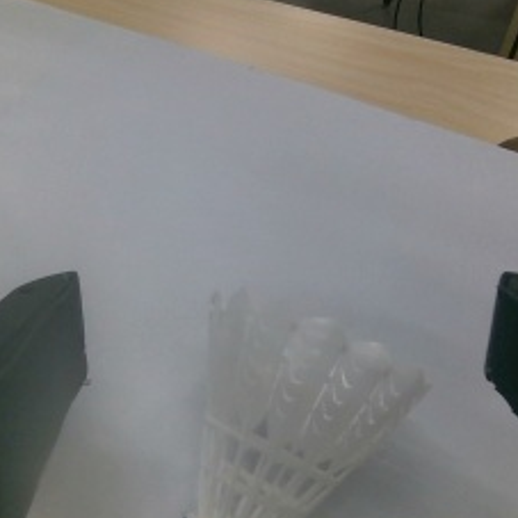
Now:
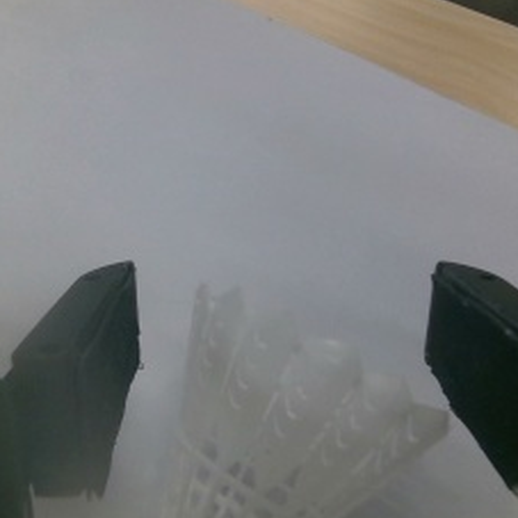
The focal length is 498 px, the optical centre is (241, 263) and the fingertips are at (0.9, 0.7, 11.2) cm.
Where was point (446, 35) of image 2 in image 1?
[409, 64]
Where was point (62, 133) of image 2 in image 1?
[80, 183]
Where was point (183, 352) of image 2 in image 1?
[204, 356]
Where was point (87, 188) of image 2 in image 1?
[107, 228]
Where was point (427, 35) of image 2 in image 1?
[392, 65]
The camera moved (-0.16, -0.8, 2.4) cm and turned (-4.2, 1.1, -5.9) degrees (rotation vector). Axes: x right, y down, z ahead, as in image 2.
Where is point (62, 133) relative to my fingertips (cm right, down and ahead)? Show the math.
In image 1: (80, 183)
Lens distortion: small
With the camera's turn undone = (80, 183) rotated by (4.2, -1.1, 5.9) degrees = (78, 127)
Parallax in x = 78 - 62 = 16 px
Pixels from centre = 78 - 241 = -163 px
Depth = (focal length × move right - pixels from centre × move ahead) / parallax = (498 × (-0.16) - (-163) × 2.4) / 16 = (-79.68 - (-391.2)) / 16 = 311.52 / 16 = 19.5 cm
Right of the camera = (x - centre x) × depth / focal length = (62 - 241) × 19.5 / 498 = -7.0 cm
Down from the camera = (y - centre y) × depth / focal length = (133 - 263) × 19.5 / 498 = -5.1 cm
Offset = (right, down, depth) - fingertips = (-7.0, -5.1, 19.5) - (0.9, 0.7, 11.2) = (-7.9, -5.8, 8.3) cm
Would the fingertips close on that exact spot? no
